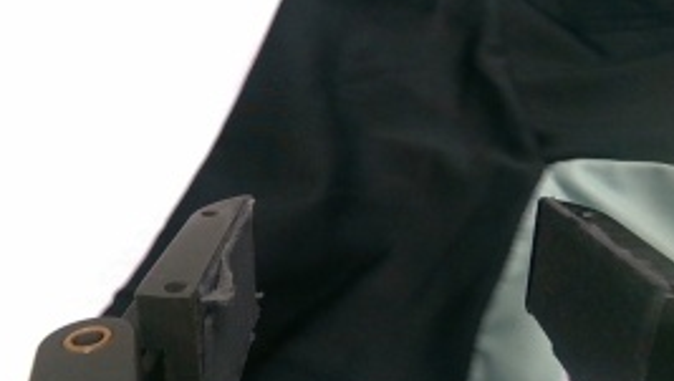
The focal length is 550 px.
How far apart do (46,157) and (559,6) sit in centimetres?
17.6

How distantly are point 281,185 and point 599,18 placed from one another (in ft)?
0.432

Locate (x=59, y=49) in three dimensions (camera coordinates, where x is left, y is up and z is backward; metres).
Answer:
(0.084, 0.043, -0.169)

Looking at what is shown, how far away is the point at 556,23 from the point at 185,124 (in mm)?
131

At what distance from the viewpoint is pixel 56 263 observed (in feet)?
0.461

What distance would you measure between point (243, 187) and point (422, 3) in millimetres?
95

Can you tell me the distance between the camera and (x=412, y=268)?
0.147 m

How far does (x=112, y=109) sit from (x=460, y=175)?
104 millimetres

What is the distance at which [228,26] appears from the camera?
0.609ft

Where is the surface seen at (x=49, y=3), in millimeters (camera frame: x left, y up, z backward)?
(90, 58, -176)

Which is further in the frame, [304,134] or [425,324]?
[304,134]

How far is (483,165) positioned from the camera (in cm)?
16.2

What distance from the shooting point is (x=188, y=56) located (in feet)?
0.581

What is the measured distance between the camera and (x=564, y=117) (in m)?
0.172

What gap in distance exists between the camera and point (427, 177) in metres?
0.161

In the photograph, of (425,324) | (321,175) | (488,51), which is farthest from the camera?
(488,51)

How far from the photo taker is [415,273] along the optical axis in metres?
0.147

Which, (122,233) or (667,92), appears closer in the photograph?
(122,233)

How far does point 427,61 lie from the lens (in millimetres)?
184

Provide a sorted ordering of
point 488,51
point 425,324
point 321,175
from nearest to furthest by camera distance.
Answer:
point 425,324, point 321,175, point 488,51

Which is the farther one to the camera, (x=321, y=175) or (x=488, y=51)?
(x=488, y=51)

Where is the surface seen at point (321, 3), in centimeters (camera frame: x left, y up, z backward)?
(0.5, 6.3, -19.0)

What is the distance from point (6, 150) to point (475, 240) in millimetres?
131
